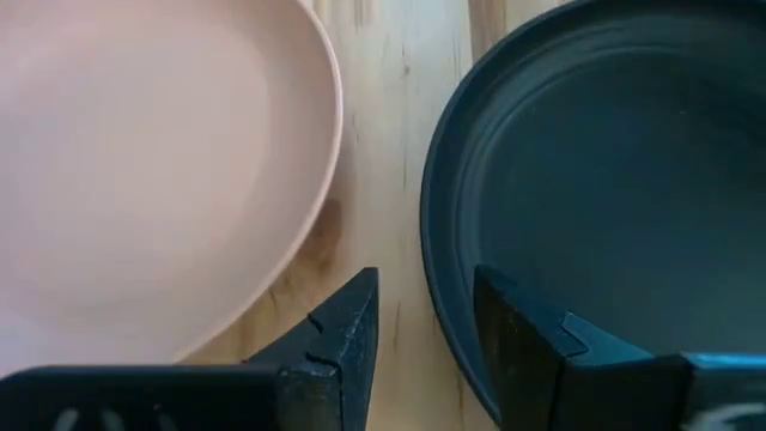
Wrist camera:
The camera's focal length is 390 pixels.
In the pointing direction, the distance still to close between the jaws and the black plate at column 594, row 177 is 5.7 cm.
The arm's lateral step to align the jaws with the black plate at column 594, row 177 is 7.2 cm right.
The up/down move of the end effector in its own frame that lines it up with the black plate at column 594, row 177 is 1.5 cm up.
